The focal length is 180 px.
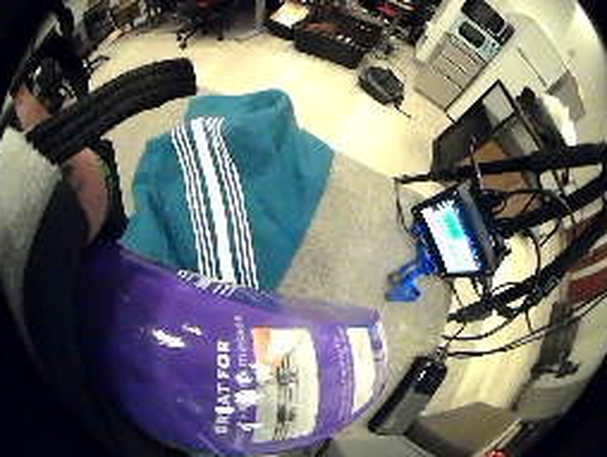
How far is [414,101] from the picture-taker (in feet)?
3.423

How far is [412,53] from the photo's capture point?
131.4 centimetres

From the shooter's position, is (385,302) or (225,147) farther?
(385,302)

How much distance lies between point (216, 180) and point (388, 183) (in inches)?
10.16

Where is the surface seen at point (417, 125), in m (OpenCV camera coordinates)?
(0.796, -0.700, 0.980)

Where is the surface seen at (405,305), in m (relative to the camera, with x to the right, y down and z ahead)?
(0.145, 0.117, 0.234)

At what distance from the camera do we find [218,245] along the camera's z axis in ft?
0.639

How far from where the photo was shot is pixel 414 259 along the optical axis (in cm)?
25.0

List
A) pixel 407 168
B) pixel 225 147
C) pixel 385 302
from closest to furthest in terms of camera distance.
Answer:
pixel 225 147 < pixel 385 302 < pixel 407 168

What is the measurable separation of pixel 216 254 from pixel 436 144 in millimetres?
1385

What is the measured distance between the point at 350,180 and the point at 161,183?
262mm

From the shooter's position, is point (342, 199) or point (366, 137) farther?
point (366, 137)

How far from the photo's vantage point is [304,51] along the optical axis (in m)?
0.977

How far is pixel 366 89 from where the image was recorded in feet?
3.194

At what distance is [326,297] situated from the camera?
0.231 metres

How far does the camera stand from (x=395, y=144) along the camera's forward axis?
0.916 meters

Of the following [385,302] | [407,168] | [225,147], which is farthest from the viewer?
[407,168]

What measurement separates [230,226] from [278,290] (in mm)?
100

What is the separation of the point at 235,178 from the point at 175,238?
100 mm

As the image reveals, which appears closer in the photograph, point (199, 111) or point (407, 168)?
point (199, 111)

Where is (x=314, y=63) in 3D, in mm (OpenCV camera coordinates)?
(60, -1217, 992)

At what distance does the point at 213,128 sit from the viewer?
0.514ft

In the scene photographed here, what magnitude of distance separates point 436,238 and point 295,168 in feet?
0.767
